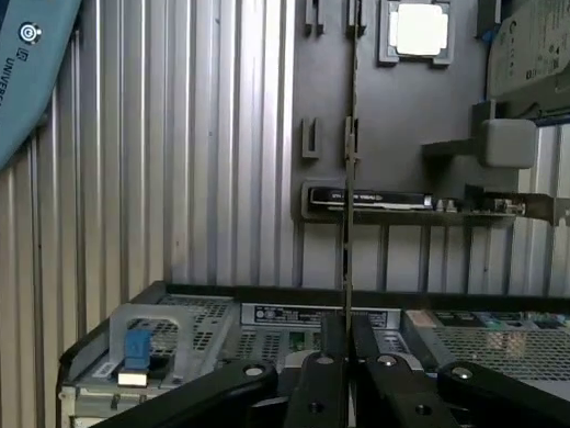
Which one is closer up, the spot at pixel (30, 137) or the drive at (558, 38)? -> drive at (558, 38)
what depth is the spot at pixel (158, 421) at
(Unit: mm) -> 84
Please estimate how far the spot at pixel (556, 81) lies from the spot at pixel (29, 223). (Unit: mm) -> 443
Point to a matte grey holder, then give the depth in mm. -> (399, 99), 377 millimeters
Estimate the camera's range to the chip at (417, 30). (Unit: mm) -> 357
